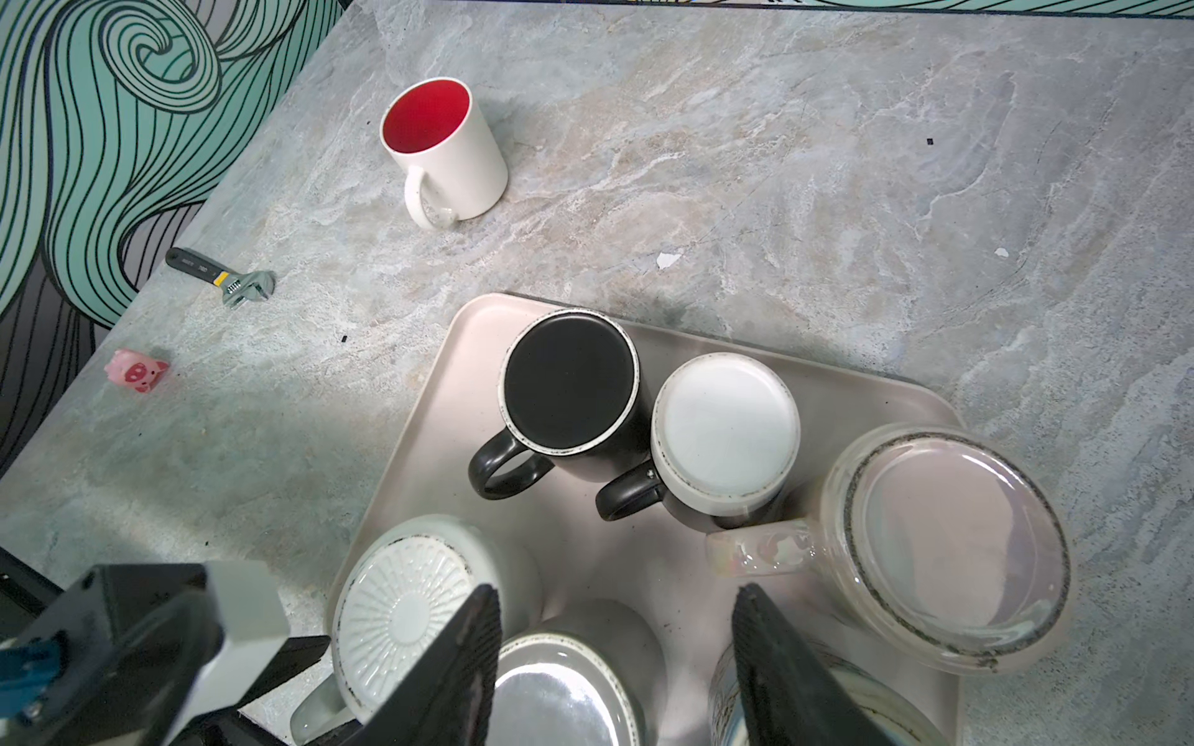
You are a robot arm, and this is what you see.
**Question:** Between the black handle at pixel (504, 446) and the white mug at pixel (433, 104), which is further from where the shot was taken?
**Answer:** white mug

**Question:** For my lab report, what is the width of the white mug at pixel (433, 104), in centimetres? Leave out the unit.
**Answer:** 8.0

**Question:** What depth does the camera see the black mug at pixel (569, 379) at, in centimetres? Leave out the unit.
**Answer:** 22.7

**Question:** Say how far the white mug at pixel (433, 104) is from the black handle at pixel (504, 446). (Unit: centimetres) Leave out the unit.
**Answer:** 31.5

